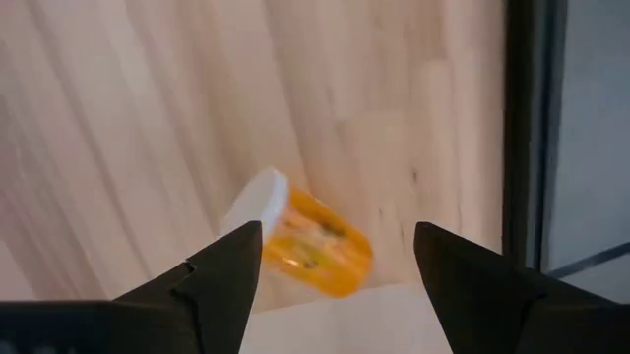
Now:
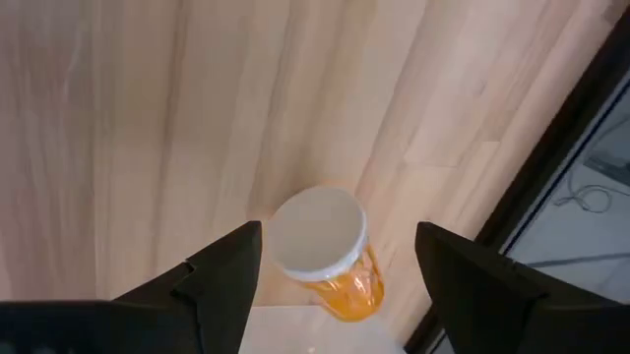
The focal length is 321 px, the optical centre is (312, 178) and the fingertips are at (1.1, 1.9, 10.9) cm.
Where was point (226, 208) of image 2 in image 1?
[184, 214]
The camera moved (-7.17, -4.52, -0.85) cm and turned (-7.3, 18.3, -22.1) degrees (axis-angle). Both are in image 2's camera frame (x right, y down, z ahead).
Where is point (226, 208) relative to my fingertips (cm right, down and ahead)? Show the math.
In image 1: (184, 214)
Lens distortion: small
Corrected for the turn = (184, 214) rotated by (7.3, -18.3, 22.1) degrees = (47, 92)
Parallax in x = 47 − 226 = -179 px
Pixels from centre = 47 − 312 = -265 px
Depth = (focal length × move right − pixels from centre × move ahead) / parallax = (321 × (-7.17) − (-265) × (-0.85)) / (-179) = (-2301.57 − 225.25) / (-179) = -2526.82 / (-179) = 14.1 cm
Right of the camera = (x − centre x) × depth / focal length = (226 − 312) × 14.1 / 321 = -3.8 cm
Down from the camera = (y − centre y) × depth / focal length = (208 − 178) × 14.1 / 321 = 1.3 cm
From the fingertips = (right, down, depth) − fingertips = (-3.8, 1.3, 14.1) − (1.1, 1.9, 10.9) = (-4.9, -0.6, 3.2) cm
Between the fingers? no
